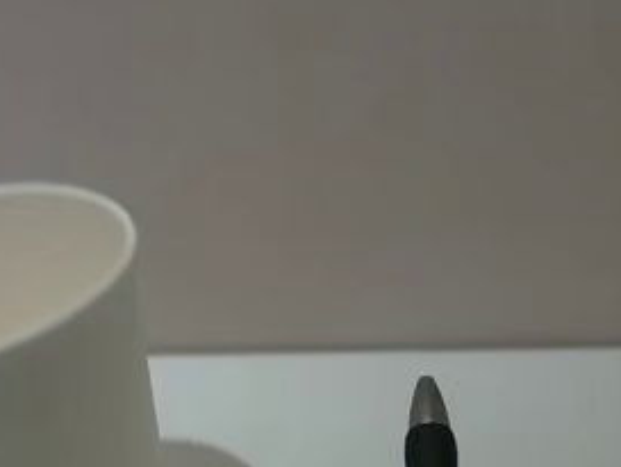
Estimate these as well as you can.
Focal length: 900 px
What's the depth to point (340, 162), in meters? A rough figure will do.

I'd say 0.32m.

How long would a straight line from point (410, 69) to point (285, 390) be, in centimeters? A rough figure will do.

My estimate is 13cm.

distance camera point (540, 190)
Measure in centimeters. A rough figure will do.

31cm, roughly.

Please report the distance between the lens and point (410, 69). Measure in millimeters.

Approximately 296mm.

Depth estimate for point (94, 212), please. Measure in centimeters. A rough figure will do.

That's 25cm.

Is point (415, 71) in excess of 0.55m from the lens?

No

